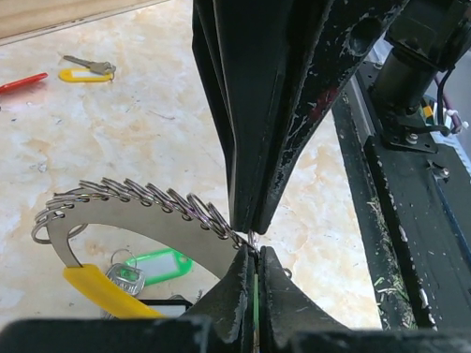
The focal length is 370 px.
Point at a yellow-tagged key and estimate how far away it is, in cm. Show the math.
Location: (70, 75)
Endpoints: (59, 75), (112, 75)
Span in the image = 112 - 59 = 53 px
True span ≈ 5.0 cm
Distance = focal length × true span / span in the image = 370 × 5.0 / 53 = 34.9 cm
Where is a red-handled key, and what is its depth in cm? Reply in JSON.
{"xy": [8, 87], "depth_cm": 31.5}
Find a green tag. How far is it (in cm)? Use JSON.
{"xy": [160, 265], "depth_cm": 24.9}
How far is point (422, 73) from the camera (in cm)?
41.8
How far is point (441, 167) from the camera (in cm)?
40.6
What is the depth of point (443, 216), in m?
0.36
